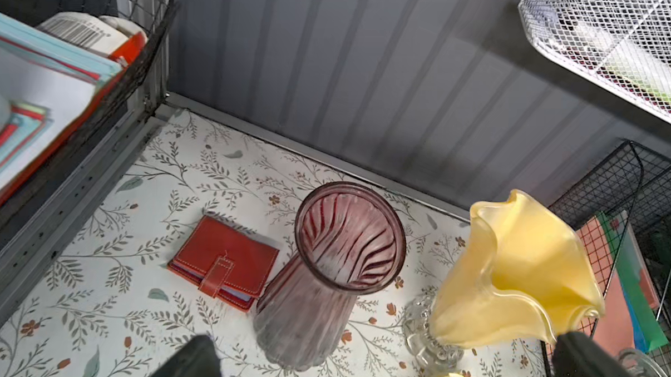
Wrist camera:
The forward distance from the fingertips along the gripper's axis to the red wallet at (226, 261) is 11 in.
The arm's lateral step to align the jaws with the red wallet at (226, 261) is 7 in to the left.
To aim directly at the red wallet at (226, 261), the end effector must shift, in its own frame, down.
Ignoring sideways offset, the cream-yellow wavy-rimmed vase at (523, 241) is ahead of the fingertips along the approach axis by 10 in.
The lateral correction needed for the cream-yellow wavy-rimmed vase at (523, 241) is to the right.
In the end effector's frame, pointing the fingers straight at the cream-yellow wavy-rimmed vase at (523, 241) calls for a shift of 6 in to the right and 8 in down.
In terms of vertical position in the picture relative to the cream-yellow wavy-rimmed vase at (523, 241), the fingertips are further down.
